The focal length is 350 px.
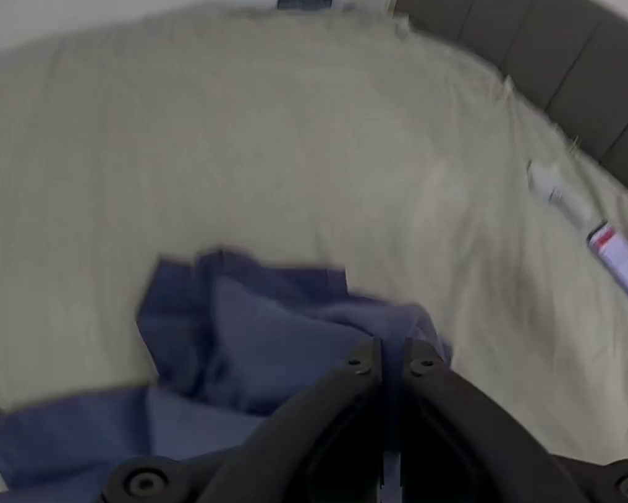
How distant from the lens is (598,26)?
1.236 feet

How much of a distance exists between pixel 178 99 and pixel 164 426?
1.428 ft

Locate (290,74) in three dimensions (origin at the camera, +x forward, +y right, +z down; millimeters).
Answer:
(552, -52, -298)

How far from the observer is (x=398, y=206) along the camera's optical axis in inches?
15.96

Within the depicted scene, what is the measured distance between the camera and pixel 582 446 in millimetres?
257

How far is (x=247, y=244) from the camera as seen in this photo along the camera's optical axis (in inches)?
13.96

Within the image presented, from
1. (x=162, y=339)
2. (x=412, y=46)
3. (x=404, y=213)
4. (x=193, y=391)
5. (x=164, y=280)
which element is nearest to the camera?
(x=193, y=391)

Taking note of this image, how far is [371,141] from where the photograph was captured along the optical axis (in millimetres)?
467

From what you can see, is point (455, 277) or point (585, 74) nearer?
point (455, 277)

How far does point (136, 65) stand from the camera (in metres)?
0.529

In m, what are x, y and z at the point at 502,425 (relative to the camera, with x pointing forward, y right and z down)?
(0.063, 0.037, 0.040)

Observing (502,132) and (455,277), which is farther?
(502,132)

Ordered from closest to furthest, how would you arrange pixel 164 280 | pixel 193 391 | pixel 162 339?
1. pixel 193 391
2. pixel 162 339
3. pixel 164 280

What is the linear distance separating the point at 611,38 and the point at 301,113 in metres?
0.560

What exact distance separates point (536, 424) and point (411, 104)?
1.653ft

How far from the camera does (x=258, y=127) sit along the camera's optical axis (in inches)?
18.03

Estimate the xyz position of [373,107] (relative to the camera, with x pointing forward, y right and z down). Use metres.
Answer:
(0.518, 0.089, -0.228)

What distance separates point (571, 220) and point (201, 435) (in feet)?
1.775

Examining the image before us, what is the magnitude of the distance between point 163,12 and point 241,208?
73.9cm

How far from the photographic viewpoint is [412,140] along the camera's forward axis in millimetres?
479

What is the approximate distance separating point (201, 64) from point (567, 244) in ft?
2.182

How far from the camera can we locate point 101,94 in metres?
0.468

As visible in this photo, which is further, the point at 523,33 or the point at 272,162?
the point at 523,33
